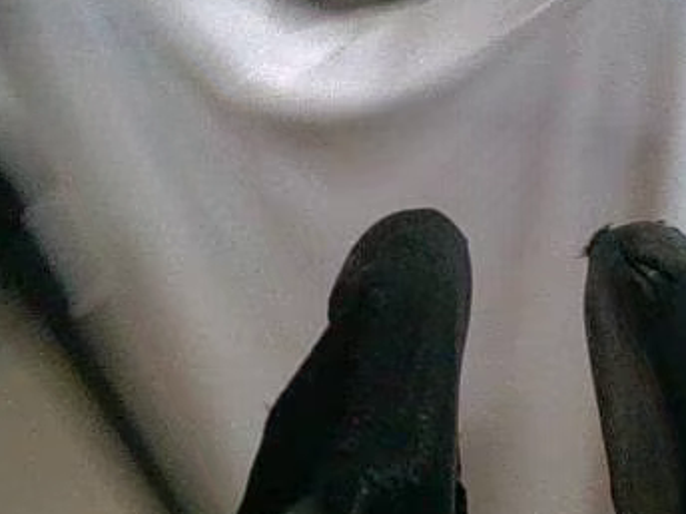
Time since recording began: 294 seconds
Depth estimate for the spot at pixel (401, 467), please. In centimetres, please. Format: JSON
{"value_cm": 6.4}
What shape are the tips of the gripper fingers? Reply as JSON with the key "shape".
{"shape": "rounded"}
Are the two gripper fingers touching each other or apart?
Apart
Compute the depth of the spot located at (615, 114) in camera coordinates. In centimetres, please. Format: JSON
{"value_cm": 23.3}
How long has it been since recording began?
It has been 294 seconds since recording began.
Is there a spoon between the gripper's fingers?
No, there isn't.
